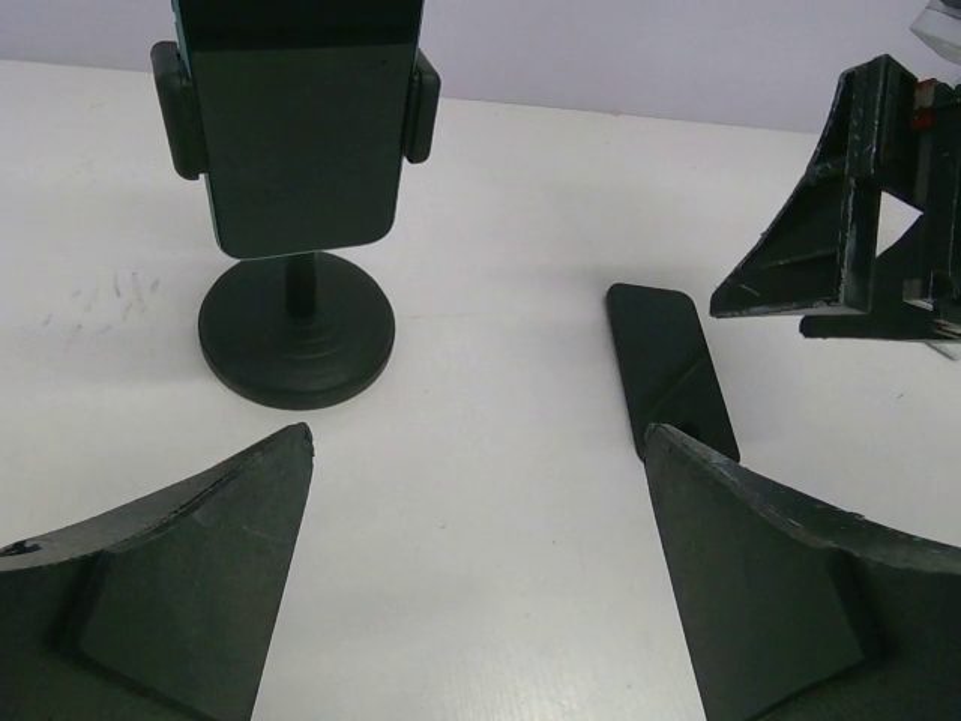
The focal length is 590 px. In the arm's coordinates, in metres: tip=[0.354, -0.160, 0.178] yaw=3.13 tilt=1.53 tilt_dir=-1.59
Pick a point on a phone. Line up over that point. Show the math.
Phone: at (302, 81)
Where the gripper would land: (397, 610)
Error right in the image: about -0.063 m
Error up in the image: about 0.105 m
Image right, in the arm's axes = (cos(yaw), sin(yaw)) = (cos(3.13), sin(3.13)) = (-1.000, 0.012)
Image up, in the arm's axes = (-sin(yaw), cos(yaw)) = (-0.012, -1.000)
Move = error right * image right + error up * image up = -0.063 * (-1.000, 0.012) + 0.105 * (-0.012, -1.000) = (0.062, -0.106) m
Target = tip + move = (0.354, -0.160) + (0.062, -0.106) = (0.416, -0.266) m
Length of the move = sqrt(0.062^2 + (-0.106)^2) = 0.123 m
Already lined up (within 0.02 m)? 0.123 >= 0.02, so no
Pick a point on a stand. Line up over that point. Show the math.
Stand: at (298, 326)
Where the gripper would land: (397, 610)
Error right in the image: about -0.073 m
Error up in the image: about 0.142 m
Image right, in the arm's axes = (cos(yaw), sin(yaw)) = (cos(3.13), sin(3.13)) = (-1.000, 0.012)
Image up, in the arm's axes = (-sin(yaw), cos(yaw)) = (-0.012, -1.000)
Move = error right * image right + error up * image up = -0.073 * (-1.000, 0.012) + 0.142 * (-0.012, -1.000) = (0.071, -0.143) m
Target = tip + move = (0.354, -0.160) + (0.071, -0.143) = (0.425, -0.303) m
Length of the move = sqrt(0.071^2 + (-0.143)^2) = 0.160 m
Already lined up (within 0.02 m)? 0.160 >= 0.02, so no
